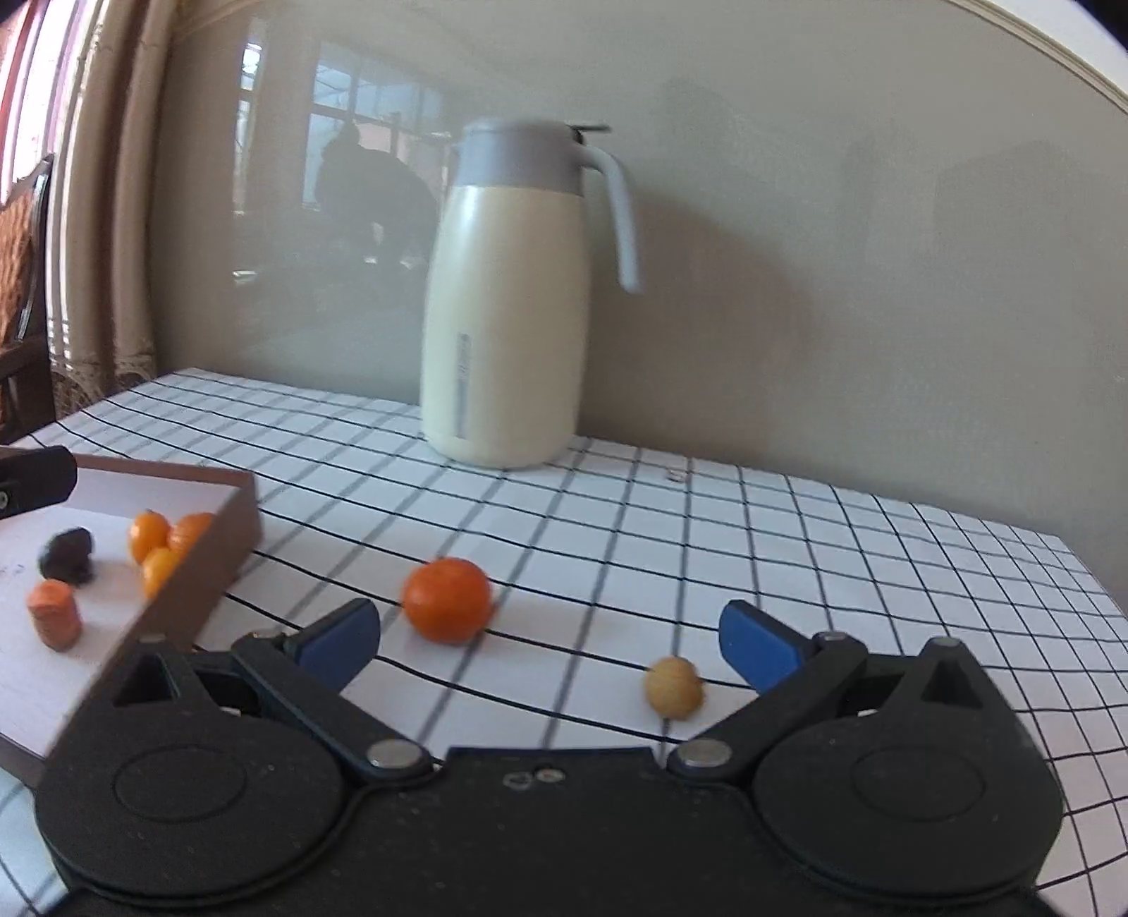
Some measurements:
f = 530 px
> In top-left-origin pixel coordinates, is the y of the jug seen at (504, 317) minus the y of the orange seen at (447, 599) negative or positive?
negative
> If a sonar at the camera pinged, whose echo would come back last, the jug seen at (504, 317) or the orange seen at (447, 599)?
the jug
